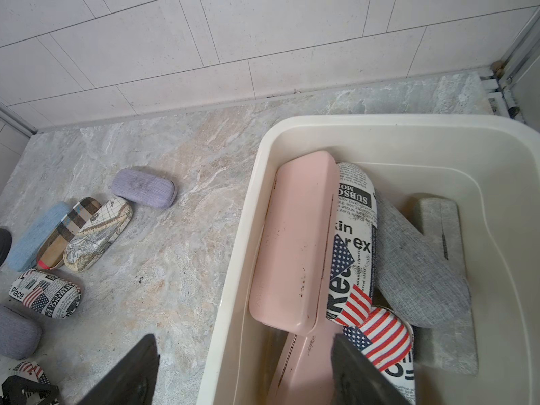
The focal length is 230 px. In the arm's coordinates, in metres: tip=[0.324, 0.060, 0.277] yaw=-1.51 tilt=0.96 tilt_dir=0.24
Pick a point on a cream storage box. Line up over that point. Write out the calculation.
Cream storage box: pixel (382, 121)
Where the gripper would land: (283, 341)
Offset right in the picture: about 0.120 m
Offset up in the picture: about 0.180 m
Picture right, in the arm's axes = (cos(yaw), sin(yaw)) = (cos(-1.51), sin(-1.51)) = (0.061, -0.998)
Picture up, in the arm's axes = (-sin(yaw), cos(yaw)) = (0.998, 0.061)
Move = offset right * picture right + offset up * picture up = 0.120 * (0.061, -0.998) + 0.180 * (0.998, 0.061) = (0.187, -0.109) m
New position = tip + move = (0.324, 0.060) + (0.187, -0.109) = (0.511, -0.049) m
Length of the move = sqrt(0.187^2 + (-0.109)^2) = 0.216 m
Lined up before the move (within 0.02 m)? 0.216 >= 0.02, so no
